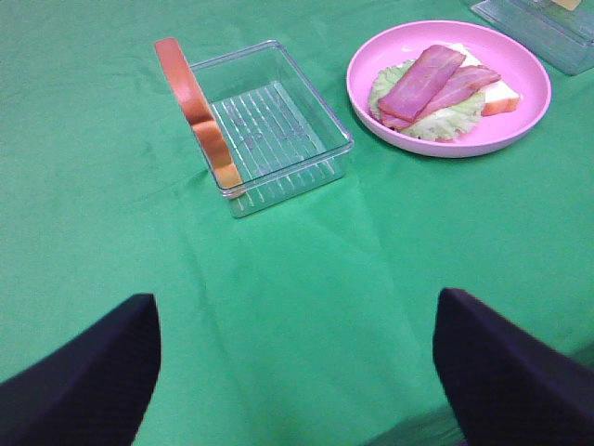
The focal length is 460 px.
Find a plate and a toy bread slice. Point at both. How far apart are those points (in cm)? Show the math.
Plate: pixel (401, 44), depth ≈ 56.0 cm
Toy bread slice: pixel (195, 106), depth ≈ 36.5 cm
Gap across the image ≈ 23.8 cm
Depth gap = 56.0 - 36.5 = 19.5 cm
Total distance = sqrt(gap across the image^2 + depth gap^2) = sqrt(23.8^2 + 19.5^2) = 30.8 cm
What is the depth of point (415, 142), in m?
0.45
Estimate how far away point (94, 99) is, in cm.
56.0
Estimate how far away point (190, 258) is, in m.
0.41
